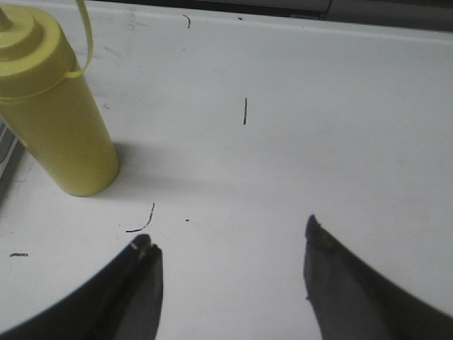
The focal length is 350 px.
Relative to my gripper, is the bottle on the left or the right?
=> left
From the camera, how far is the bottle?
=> 22.7 cm
